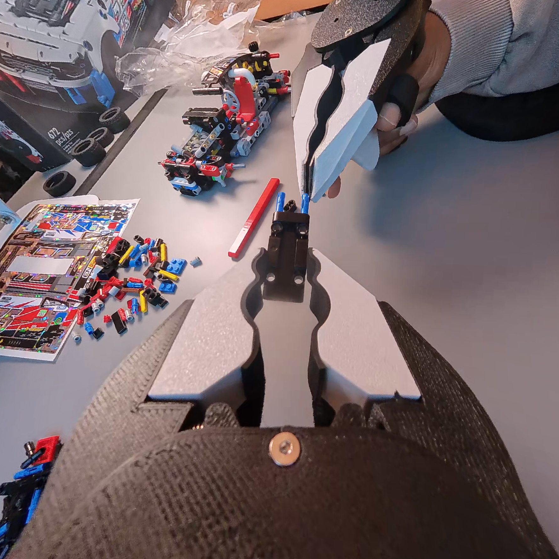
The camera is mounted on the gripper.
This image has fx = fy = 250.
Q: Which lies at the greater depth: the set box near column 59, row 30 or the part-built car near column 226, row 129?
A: The set box is farther.
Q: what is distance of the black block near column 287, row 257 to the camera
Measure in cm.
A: Around 15.0 cm.
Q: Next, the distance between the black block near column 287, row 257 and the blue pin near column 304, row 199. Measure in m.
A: Roughly 0.043 m in a straight line.
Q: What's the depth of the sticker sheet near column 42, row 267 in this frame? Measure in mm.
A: Somewhere near 310 mm.
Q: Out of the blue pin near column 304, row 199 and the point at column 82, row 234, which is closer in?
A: Pretty sure it's the blue pin near column 304, row 199.
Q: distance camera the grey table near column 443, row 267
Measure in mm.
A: It's about 187 mm away.
